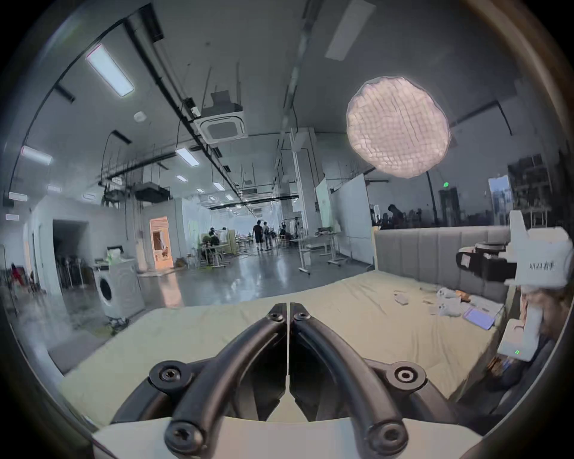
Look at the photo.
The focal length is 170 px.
Which object, the surface at (224,312) or the surface at (230,158), has more distance to the camera?
That's the surface at (230,158).
What is the range offset of the surface at (254,112) behind the surface at (197,283)?
4.5 feet.
Could you estimate how far the surface at (341,152) is from the camera?
26.2 feet or so.
